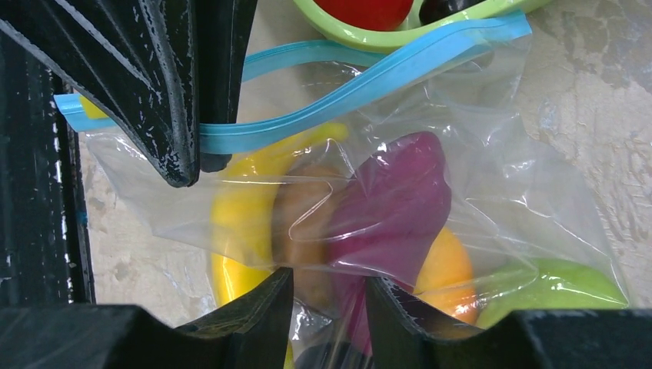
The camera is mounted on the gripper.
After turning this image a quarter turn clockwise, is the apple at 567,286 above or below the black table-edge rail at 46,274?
Below

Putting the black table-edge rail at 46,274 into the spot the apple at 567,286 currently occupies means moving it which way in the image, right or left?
Right

